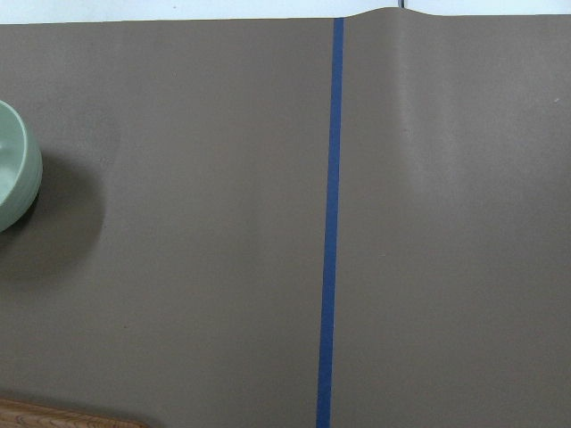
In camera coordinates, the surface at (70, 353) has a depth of 33.3 cm.
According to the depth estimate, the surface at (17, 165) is 38.2 cm from the camera.
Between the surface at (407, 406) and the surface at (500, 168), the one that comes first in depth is the surface at (407, 406).
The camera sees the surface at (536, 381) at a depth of 29.4 cm.
